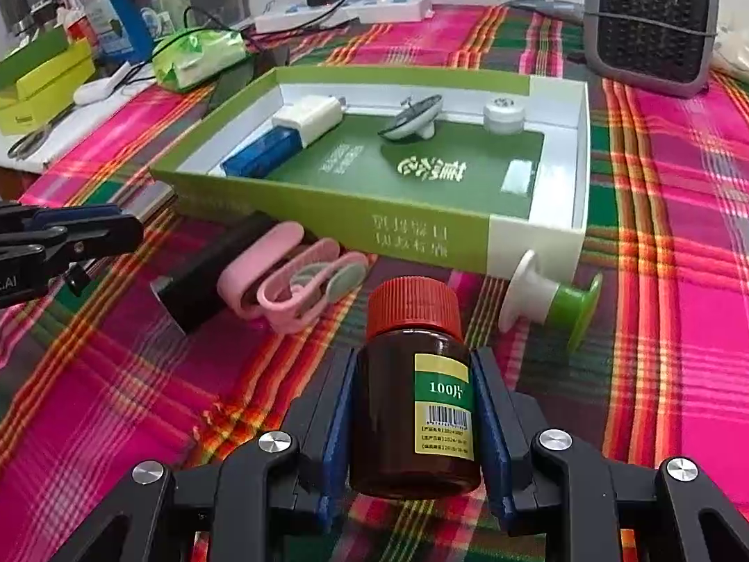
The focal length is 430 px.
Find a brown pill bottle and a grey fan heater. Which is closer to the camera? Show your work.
Brown pill bottle: pixel (413, 440), depth ≈ 8.3 cm
Grey fan heater: pixel (649, 26), depth ≈ 26.9 cm
Compare the depths: 8.3 < 26.9
Answer: brown pill bottle
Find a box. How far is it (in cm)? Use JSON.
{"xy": [371, 220], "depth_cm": 18.3}
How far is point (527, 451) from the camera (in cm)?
7.3
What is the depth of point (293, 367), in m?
0.162
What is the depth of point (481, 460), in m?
0.087
